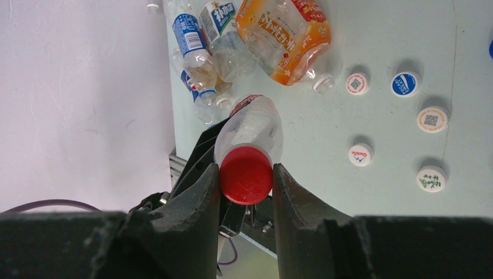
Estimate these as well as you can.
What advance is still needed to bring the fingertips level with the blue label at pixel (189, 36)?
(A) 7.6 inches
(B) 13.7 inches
B
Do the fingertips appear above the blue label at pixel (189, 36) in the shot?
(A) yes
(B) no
B
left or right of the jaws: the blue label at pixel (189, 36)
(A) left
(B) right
A
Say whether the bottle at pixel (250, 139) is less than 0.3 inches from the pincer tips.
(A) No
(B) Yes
A
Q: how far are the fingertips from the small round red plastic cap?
0.6 inches
